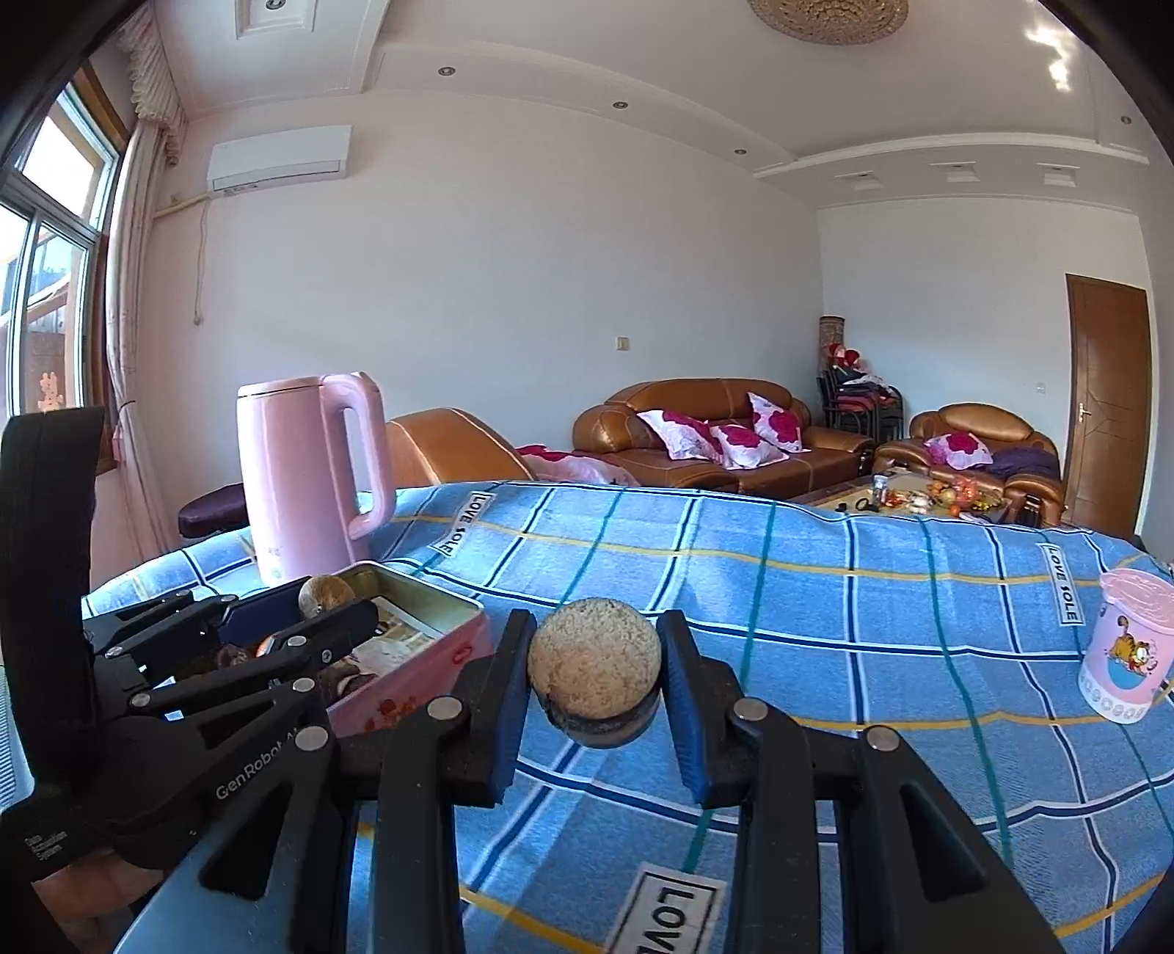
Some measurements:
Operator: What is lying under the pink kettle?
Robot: A blue plaid cloth
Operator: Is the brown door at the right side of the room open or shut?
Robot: Shut
Operator: What gripper opening do I need for the thing at <595, 657>? Tell me briefly.
Robot: The real width of the thing at <595, 657> is roughly 3.0cm.
Operator: How far away from the viewer does the blue plaid cloth at <844, 624> sit? Answer in a sentence.
Robot: The range from the camera to the blue plaid cloth at <844, 624> is 29.2cm.
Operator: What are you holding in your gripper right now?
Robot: You are holding a small round object with a rough tan top and a dark lower part.
